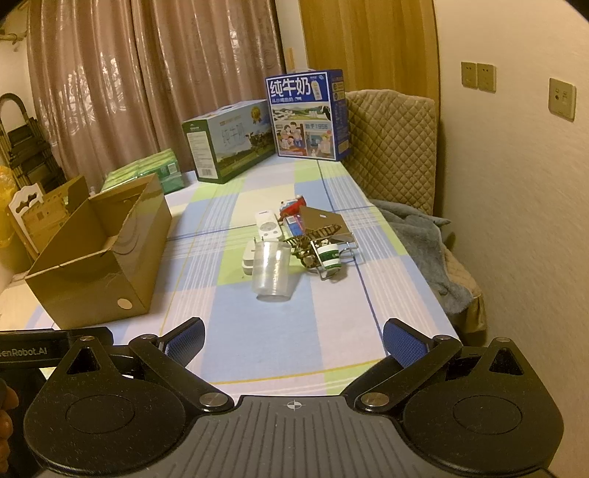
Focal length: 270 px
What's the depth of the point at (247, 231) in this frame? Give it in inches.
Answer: 21.6 in or so.
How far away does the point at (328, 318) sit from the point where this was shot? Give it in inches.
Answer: 13.5 in, roughly.
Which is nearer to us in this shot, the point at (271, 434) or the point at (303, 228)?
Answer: The point at (271, 434), by the look of it.
